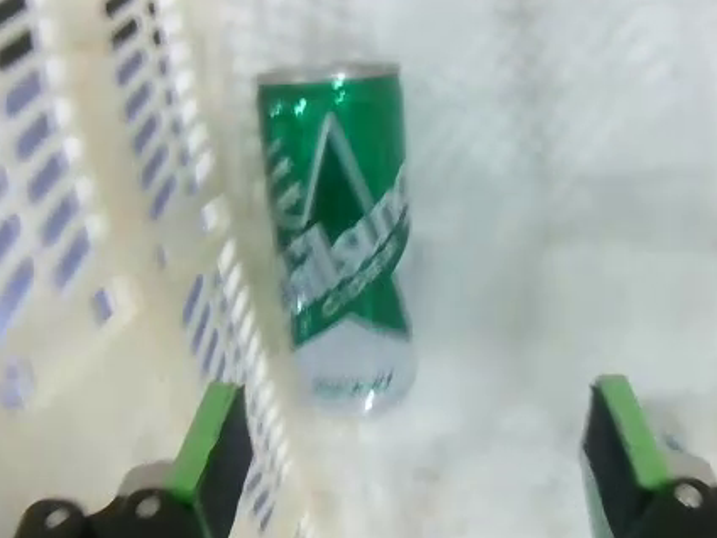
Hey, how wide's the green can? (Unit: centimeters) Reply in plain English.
I'd say 4.6 centimeters.
